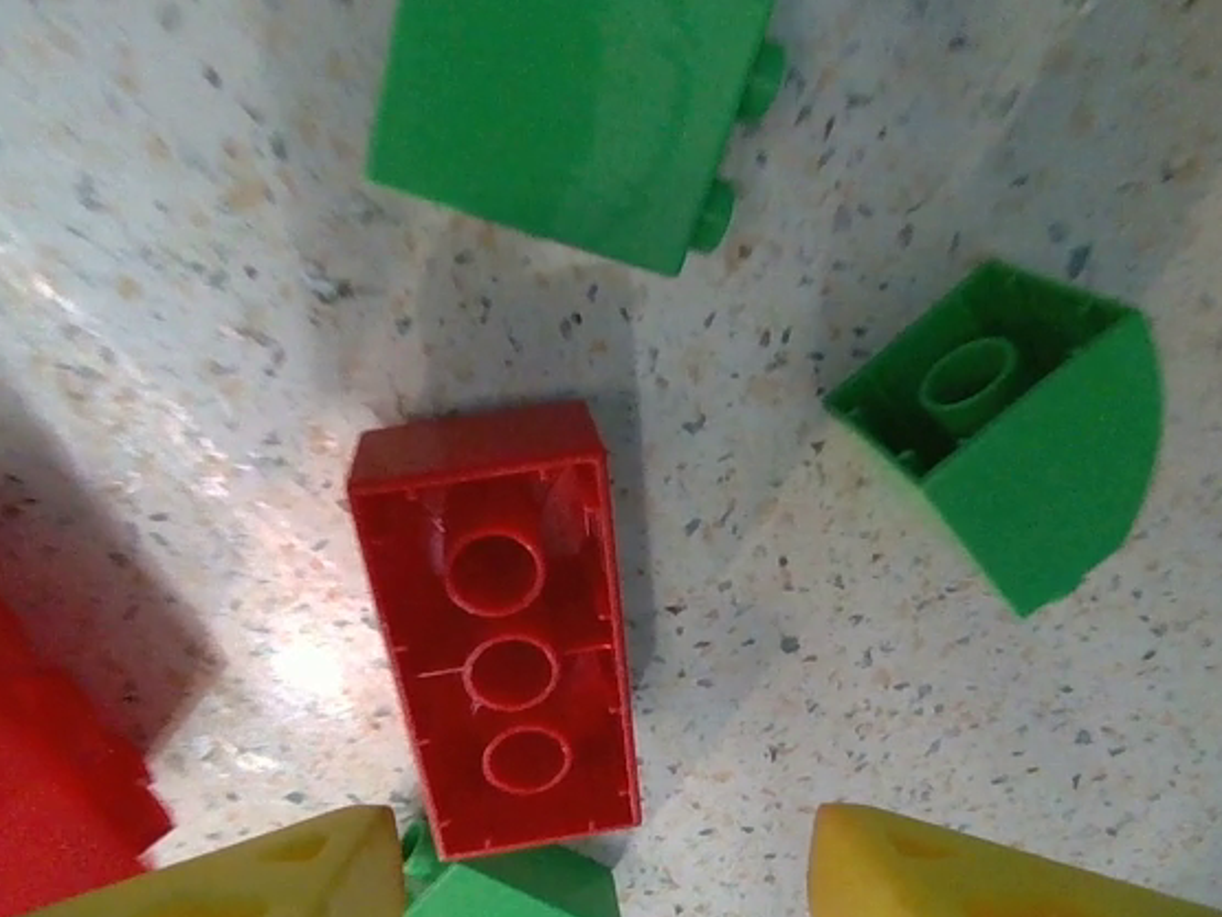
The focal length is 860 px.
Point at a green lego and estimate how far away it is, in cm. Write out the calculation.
Position in the image: (1012, 403)
Edges: (934, 307), (1133, 521)
Size in the image = √((1133 − 934)² + (521 − 307)²) = 292 px
Actual size ≈ 4.0 cm
Distance = focal length × actual size / size in the image = 860 × 4.0 / 292 = 11.8 cm
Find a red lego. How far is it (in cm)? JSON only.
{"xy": [484, 513], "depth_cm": 10.8}
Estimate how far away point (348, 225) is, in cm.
11.0
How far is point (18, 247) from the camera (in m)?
0.106
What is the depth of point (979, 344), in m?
0.116
